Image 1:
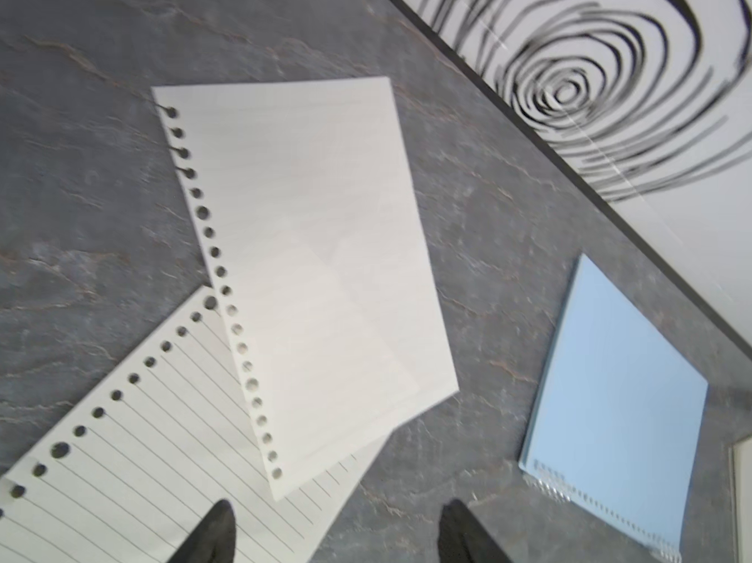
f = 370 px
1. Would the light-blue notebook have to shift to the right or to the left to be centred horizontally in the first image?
left
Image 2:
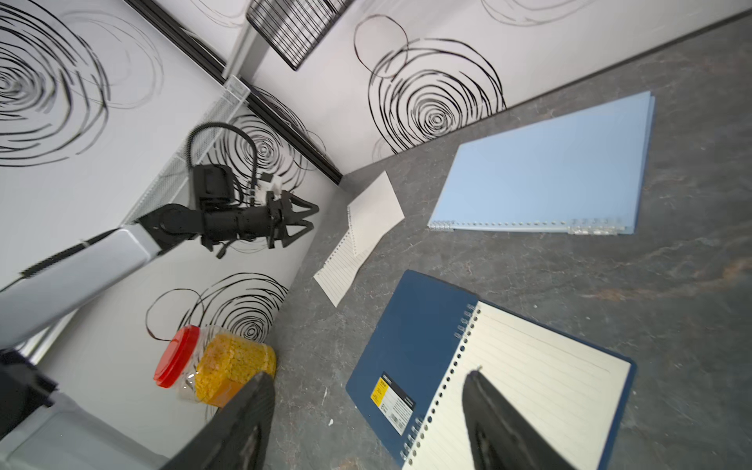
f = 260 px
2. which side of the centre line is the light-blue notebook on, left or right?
right
